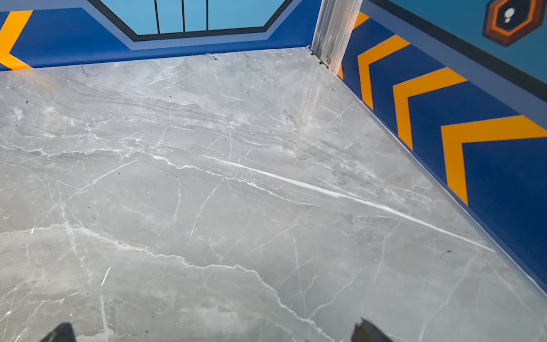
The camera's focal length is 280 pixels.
By my estimate, the point at x=497, y=60 is 29.0 centimeters from the camera.
The camera is separated from the point at x=217, y=171 by 24.4 centimeters.
The point at x=540, y=229 is at a depth of 27.6 centimeters.
Of the point at x=247, y=173 and the point at x=299, y=306, the one sitting further away is the point at x=247, y=173.
The point at x=540, y=229 and the point at x=299, y=306 sit about 22.3 centimeters from each other.
